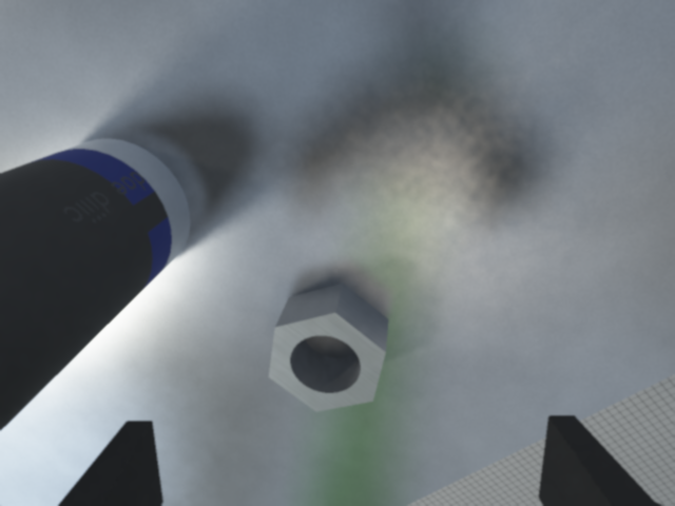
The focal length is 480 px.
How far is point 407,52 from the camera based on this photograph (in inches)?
5.53

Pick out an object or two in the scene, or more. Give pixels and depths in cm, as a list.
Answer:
- nut [317,369]: 18.4 cm

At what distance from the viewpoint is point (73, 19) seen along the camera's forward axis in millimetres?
150

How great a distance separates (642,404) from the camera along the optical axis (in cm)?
116.3

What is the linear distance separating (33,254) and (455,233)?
121 millimetres

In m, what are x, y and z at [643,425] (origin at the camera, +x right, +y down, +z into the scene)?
(0.754, 0.424, 1.189)

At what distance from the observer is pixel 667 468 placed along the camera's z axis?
1.235 metres

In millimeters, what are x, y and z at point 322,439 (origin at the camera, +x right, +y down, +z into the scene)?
(-7, 82, 212)

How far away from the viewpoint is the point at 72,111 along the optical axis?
0.535ft

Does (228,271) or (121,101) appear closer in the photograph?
(121,101)

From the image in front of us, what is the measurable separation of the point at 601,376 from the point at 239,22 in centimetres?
17.4

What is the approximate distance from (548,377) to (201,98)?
0.520ft

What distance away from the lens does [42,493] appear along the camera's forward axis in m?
0.259

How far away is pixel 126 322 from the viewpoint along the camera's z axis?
19.9cm

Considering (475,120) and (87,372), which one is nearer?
(475,120)

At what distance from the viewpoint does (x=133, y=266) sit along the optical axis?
5.47 inches

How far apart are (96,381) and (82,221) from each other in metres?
0.122
